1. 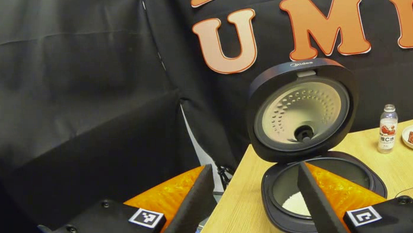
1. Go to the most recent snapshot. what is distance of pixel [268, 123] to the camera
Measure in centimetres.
about 36.6 cm
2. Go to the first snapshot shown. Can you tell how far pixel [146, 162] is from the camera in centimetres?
about 84.8 cm
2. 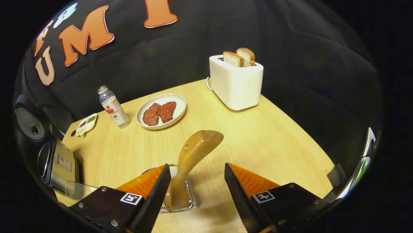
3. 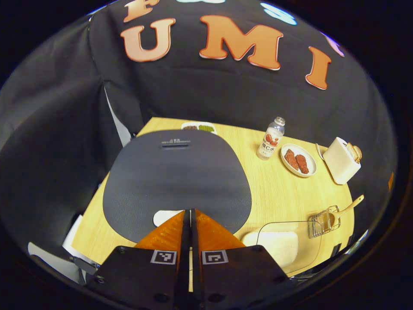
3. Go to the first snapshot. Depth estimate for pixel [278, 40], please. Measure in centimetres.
about 70.0 cm
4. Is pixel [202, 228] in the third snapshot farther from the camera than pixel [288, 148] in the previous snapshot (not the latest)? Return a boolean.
false
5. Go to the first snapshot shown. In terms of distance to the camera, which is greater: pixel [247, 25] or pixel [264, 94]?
pixel [247, 25]
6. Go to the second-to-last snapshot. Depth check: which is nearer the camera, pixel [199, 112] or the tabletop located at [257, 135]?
the tabletop located at [257, 135]
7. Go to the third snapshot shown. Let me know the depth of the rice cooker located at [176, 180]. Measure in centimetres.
about 17.4 cm
